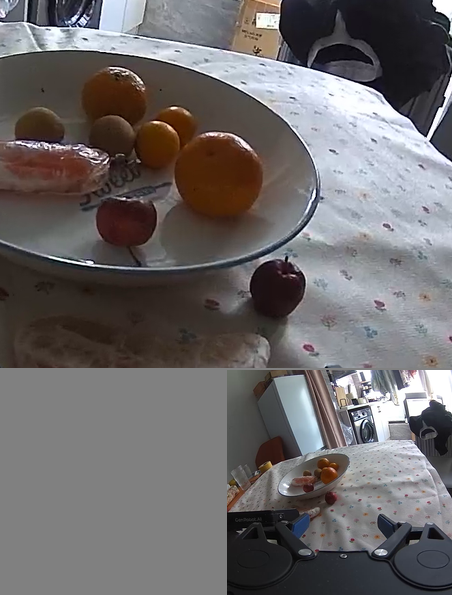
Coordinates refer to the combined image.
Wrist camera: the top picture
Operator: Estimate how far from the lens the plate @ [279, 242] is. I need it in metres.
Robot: about 0.194 m
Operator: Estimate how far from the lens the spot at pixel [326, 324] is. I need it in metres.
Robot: about 0.219 m
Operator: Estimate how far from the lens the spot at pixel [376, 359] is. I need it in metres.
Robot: about 0.208 m
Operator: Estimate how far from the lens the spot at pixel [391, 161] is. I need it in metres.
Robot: about 0.383 m
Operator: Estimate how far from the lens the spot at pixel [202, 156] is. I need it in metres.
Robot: about 0.238 m
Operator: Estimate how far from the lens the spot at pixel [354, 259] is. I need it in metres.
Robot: about 0.265 m
